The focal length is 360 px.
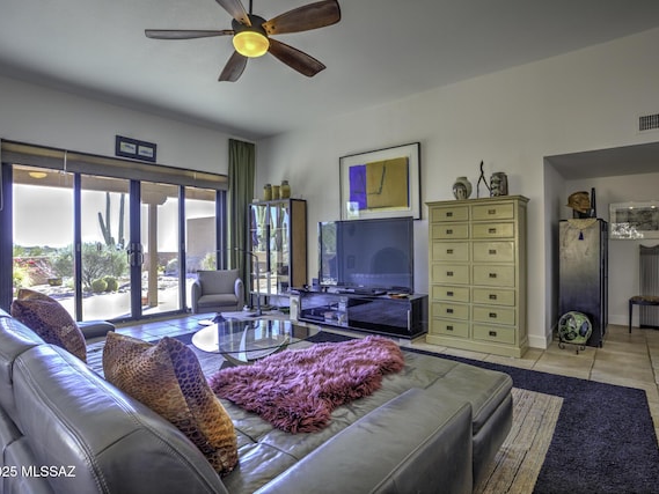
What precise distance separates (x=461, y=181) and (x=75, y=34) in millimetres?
3704

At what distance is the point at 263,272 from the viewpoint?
18.7 feet

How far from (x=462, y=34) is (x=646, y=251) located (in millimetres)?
3477

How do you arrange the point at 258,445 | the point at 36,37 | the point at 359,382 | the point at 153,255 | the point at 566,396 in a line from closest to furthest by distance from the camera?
the point at 258,445
the point at 359,382
the point at 566,396
the point at 36,37
the point at 153,255

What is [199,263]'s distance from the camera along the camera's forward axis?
563 cm

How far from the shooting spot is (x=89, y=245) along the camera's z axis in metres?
4.60

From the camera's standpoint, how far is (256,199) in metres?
5.79

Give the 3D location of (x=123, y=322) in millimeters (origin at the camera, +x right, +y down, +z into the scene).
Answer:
(-2652, 971, 4818)

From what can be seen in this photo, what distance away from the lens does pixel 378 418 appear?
104 centimetres

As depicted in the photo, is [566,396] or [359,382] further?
[566,396]

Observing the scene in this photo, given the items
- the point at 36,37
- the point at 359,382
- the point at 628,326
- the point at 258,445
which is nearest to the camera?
the point at 258,445

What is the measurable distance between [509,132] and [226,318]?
11.3 feet

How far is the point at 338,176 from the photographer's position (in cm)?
509

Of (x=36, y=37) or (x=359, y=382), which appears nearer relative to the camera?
(x=359, y=382)

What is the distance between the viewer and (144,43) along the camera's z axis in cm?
326

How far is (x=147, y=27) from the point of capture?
9.97ft

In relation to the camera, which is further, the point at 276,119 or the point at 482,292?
the point at 276,119

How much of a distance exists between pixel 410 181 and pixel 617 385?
279 centimetres

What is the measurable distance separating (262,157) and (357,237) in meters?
2.70

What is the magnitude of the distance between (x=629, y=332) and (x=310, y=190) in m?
4.35

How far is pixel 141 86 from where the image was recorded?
4143 mm

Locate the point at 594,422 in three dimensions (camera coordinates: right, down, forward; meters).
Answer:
(1.55, 1.03, 2.06)

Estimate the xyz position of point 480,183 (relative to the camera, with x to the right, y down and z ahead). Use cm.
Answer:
(163, -69, 386)
